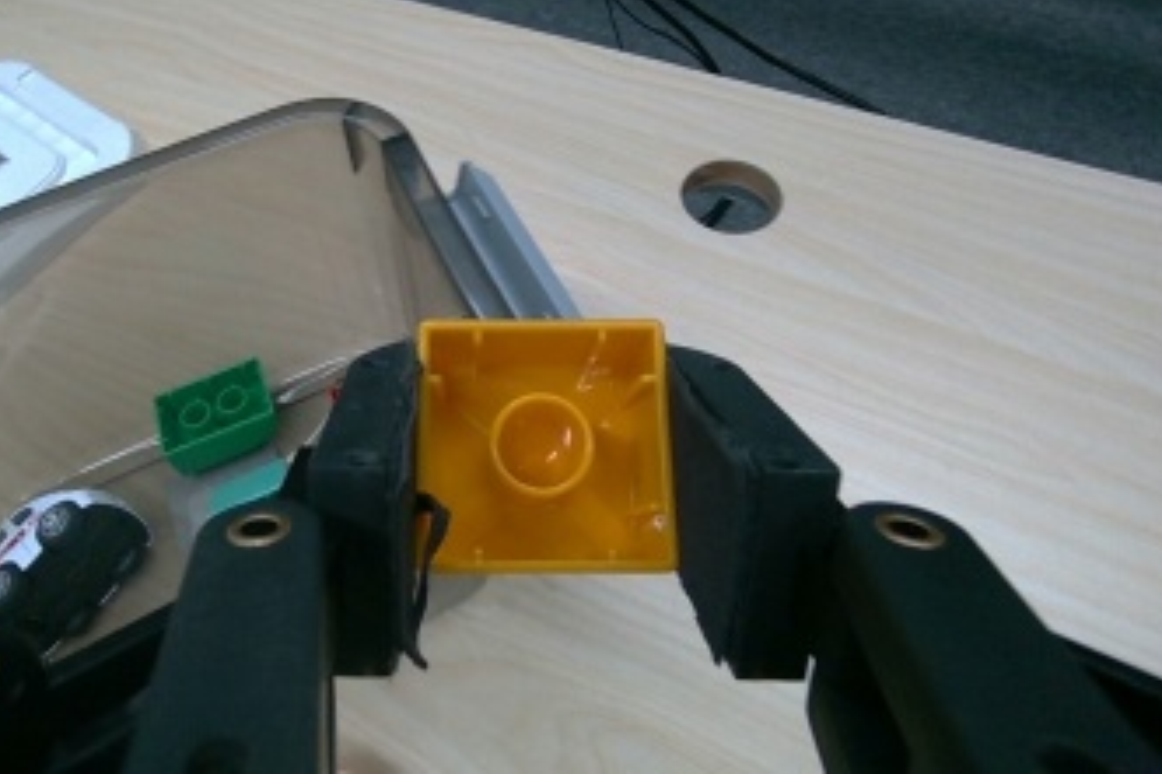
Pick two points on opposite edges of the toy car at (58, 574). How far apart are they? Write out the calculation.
Real size: about 4.8 cm
Edge pixels: (1, 525), (96, 607)
Size in the image = sqrt((96 - 1)^2 + (607 - 525)^2) = 125 px
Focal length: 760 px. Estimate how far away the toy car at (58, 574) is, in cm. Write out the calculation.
Depth = focal length * real size / size in the image = 760 * 4.8 / 125 = 29.2 cm
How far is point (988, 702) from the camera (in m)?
0.050
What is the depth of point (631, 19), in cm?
140.8
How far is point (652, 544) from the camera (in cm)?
9.2
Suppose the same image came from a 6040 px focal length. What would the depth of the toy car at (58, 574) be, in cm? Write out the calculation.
Depth = focal length * real size / size in the image = 6040 * 4.8 / 125 = 231.9 cm
